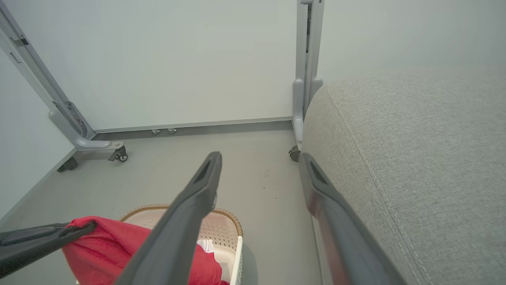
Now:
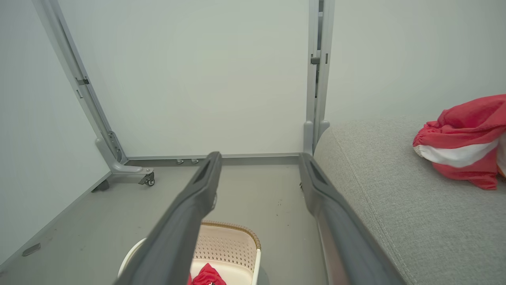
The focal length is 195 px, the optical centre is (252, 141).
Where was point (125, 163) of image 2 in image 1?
[93, 137]
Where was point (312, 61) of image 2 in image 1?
[303, 2]
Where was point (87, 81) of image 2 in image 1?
[25, 41]
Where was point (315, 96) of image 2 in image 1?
[306, 51]
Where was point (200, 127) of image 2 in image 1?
[172, 91]
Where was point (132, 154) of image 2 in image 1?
[99, 127]
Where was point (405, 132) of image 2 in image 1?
[422, 89]
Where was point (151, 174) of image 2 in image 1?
[122, 148]
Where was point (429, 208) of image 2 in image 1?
[466, 199]
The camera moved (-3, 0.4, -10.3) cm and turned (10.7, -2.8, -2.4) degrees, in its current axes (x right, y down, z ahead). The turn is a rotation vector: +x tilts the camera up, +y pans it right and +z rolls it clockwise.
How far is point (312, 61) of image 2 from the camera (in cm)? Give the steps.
Match in image 1: (303, 2)
Lens distortion: small
With the camera's turn undone = (303, 2) rotated by (-10.7, 2.8, 2.4) degrees = (312, 52)
Parallax in y = 52 - 61 = -9 px, too small to triangulate
Depth ~ 72.6 cm
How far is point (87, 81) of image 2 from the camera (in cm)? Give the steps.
Match in image 1: (25, 41)
Lens distortion: too large to triangulate
Depth ~ 84.6 cm
